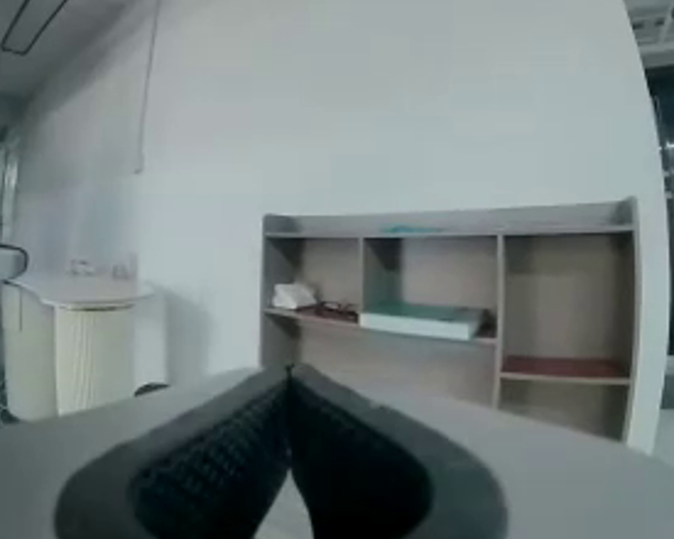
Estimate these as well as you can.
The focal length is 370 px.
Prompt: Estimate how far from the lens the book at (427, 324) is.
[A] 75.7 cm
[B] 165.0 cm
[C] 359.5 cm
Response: A

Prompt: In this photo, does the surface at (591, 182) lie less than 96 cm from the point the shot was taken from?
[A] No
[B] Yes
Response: B

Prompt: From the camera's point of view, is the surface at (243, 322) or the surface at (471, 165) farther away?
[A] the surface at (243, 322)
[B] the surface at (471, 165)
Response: A

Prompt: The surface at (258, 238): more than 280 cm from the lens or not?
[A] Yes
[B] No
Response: B

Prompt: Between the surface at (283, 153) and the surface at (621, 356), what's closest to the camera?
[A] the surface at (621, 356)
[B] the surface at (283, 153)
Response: A

